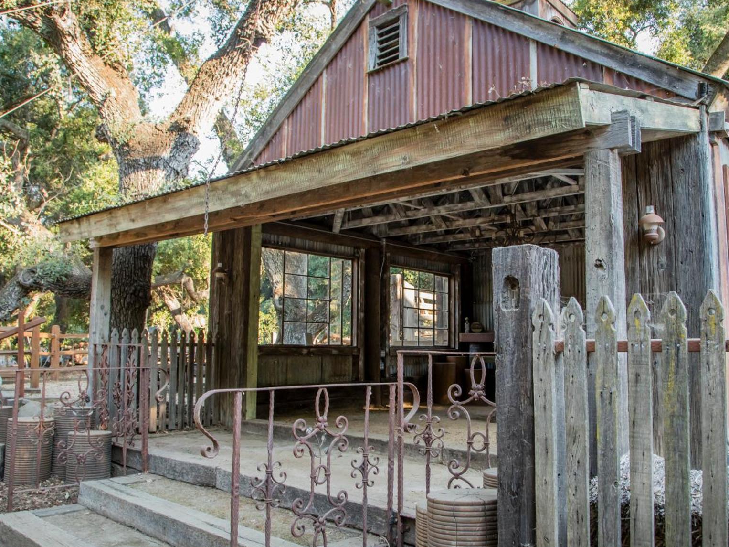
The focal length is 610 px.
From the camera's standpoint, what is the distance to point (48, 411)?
30.9 ft

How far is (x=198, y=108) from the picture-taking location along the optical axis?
1089 centimetres

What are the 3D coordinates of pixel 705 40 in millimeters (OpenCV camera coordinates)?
(9854, -6725, 17238)

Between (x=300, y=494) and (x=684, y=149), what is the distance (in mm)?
3905

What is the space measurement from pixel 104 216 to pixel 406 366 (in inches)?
236

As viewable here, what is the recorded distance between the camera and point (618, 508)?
2.15m

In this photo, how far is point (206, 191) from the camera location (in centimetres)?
614

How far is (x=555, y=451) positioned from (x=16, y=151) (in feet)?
61.9

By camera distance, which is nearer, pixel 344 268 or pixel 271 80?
pixel 344 268

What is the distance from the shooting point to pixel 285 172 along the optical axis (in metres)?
5.45

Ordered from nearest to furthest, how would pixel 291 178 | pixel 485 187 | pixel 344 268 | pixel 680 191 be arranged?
pixel 680 191
pixel 291 178
pixel 485 187
pixel 344 268

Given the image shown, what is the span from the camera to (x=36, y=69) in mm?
13800

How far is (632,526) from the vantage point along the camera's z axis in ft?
6.80

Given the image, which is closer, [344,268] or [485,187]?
[485,187]

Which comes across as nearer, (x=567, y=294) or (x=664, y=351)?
(x=664, y=351)

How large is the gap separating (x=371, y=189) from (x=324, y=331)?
17.5ft

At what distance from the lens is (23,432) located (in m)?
6.65

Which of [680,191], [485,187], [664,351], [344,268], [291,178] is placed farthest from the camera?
[344,268]

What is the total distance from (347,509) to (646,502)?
253 cm

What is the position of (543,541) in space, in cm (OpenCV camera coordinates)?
(71, 106, 237)

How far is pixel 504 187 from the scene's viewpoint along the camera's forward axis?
760cm

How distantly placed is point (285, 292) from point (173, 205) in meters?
3.22

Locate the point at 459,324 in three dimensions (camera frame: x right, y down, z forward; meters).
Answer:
(1.91, 1.01, 12.15)
